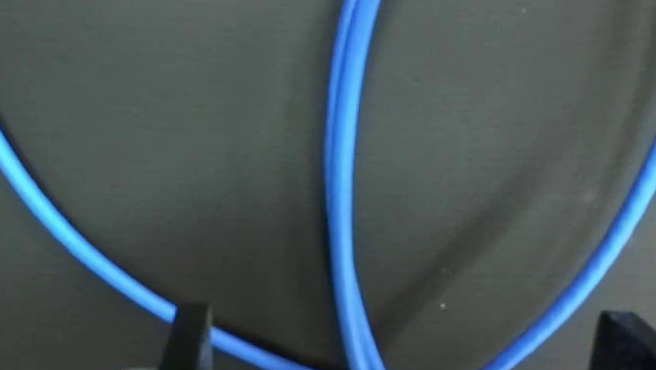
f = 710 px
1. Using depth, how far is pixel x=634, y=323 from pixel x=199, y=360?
approx. 9.0 cm
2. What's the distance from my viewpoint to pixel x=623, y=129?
approx. 21.7 cm
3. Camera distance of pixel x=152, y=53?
approx. 20.6 cm
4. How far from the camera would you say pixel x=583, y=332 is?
approx. 23.3 cm
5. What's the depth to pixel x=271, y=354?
approx. 22.6 cm
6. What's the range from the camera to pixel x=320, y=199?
approx. 21.8 cm
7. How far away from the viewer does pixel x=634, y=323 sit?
approx. 15.0 cm
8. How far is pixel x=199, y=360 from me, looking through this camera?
approx. 12.7 cm
